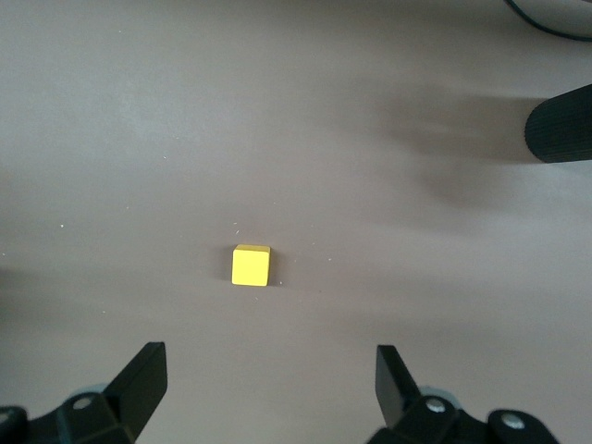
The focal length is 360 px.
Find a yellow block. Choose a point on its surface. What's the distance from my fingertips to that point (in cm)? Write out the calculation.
Where the fingertips would meet: pixel (274, 353), depth ≈ 16.4 cm
Yellow block: pixel (250, 258), depth ≈ 49.0 cm
Forward = object depth - fingertip depth = 49.0 - 16.4 = 32.6 cm
Right of the fingertips ≈ -5.5 cm
Down from the fingertips ≈ -1.2 cm
Total distance = √(forward² + right² + down²) = √(32.6² + (-5.5)² + (-1.2)²) = 33.1 cm
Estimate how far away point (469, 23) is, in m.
0.512
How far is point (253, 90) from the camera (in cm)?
52.0
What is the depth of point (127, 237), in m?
0.542
